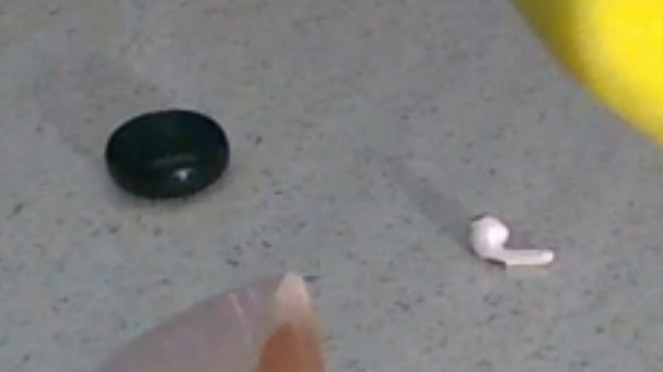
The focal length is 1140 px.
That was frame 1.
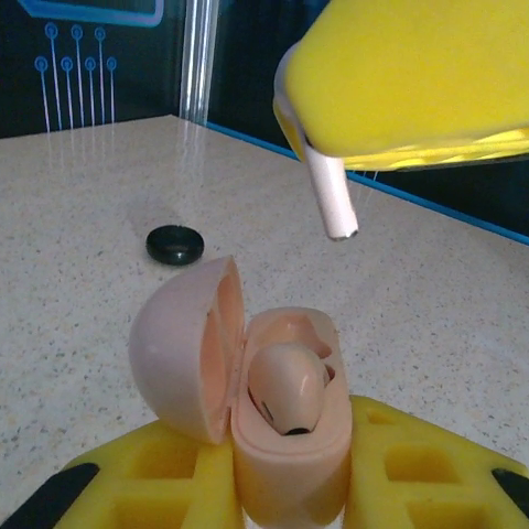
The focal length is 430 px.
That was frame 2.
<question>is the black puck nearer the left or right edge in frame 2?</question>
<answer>Left.</answer>
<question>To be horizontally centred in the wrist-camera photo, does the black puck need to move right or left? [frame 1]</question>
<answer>Right.</answer>
